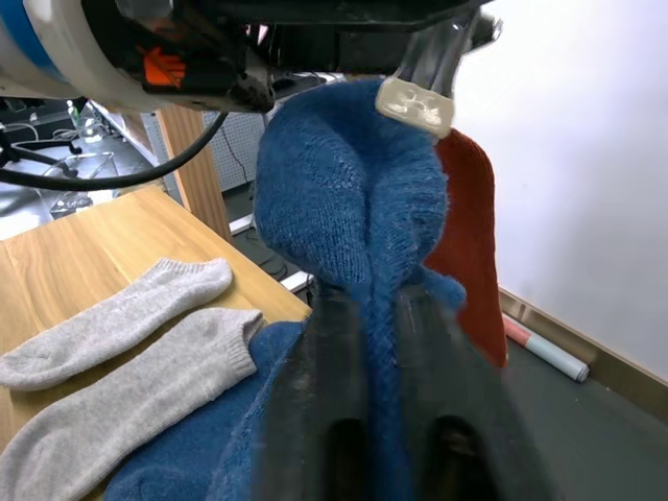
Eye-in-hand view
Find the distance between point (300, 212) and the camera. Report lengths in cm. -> I'd say 10.0cm.
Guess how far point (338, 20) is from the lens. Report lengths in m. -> 0.108m or so.
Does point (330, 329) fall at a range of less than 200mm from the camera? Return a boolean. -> True
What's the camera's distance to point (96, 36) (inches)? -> Looks like 4.9in.
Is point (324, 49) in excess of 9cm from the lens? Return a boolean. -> True
